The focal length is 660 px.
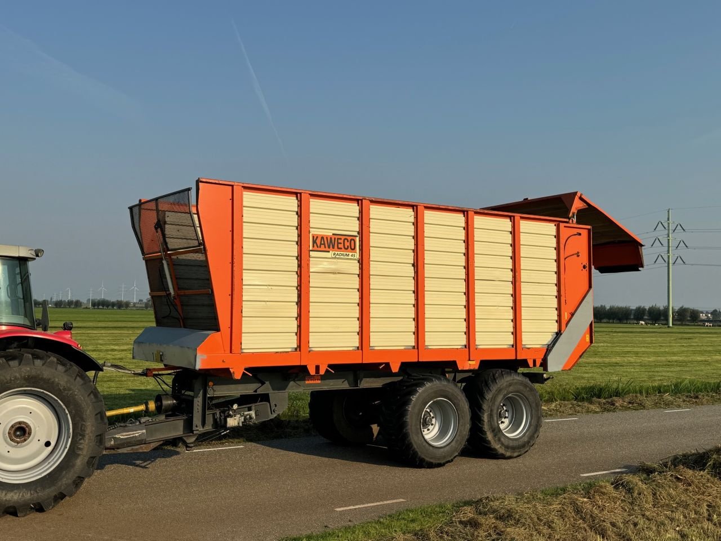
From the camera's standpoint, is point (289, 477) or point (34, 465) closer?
point (34, 465)

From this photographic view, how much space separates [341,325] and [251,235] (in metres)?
1.59

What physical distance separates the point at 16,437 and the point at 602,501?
534 cm

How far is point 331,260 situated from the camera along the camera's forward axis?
27.0 ft

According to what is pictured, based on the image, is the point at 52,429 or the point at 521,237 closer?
the point at 52,429

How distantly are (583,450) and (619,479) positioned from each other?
284cm

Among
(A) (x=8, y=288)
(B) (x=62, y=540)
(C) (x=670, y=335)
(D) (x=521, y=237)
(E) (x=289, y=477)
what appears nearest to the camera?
(B) (x=62, y=540)

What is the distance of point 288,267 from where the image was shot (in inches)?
312

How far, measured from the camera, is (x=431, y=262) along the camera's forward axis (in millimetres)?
9000

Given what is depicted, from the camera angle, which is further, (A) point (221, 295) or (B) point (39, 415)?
(A) point (221, 295)

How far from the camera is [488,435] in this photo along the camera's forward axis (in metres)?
9.09

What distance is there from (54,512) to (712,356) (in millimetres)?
33347

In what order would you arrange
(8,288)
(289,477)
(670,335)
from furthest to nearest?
(670,335)
(289,477)
(8,288)

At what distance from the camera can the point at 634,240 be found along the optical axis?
11773 millimetres

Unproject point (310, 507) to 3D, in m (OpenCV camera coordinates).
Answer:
(-0.49, 2.33, 6.53)

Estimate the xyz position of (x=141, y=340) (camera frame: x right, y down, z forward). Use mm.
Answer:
(-2830, 900, 8586)

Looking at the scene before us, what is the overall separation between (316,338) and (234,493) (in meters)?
2.01

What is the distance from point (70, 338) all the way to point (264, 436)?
14.2 ft

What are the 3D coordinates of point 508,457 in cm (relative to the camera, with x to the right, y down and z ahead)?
(206, 259, 922)

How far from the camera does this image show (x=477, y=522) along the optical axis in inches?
219

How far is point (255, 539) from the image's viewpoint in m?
5.53

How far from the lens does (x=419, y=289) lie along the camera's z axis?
884 centimetres

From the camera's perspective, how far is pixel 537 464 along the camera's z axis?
28.7ft
